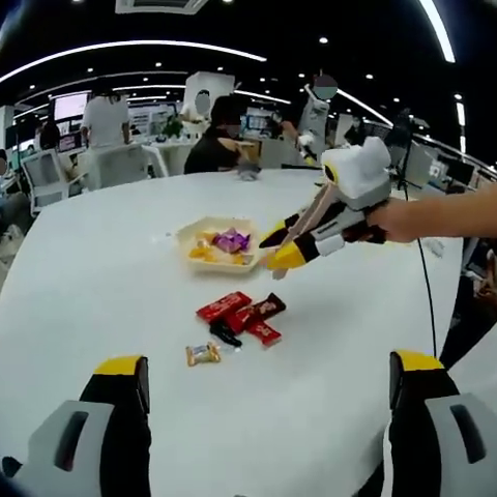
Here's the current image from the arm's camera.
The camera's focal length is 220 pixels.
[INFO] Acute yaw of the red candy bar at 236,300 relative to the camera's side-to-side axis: 39 deg
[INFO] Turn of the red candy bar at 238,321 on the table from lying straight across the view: 33 deg
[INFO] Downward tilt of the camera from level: 32 deg
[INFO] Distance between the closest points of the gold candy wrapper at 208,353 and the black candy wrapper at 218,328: 0.017 m
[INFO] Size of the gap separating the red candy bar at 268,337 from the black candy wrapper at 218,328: 0.023 m
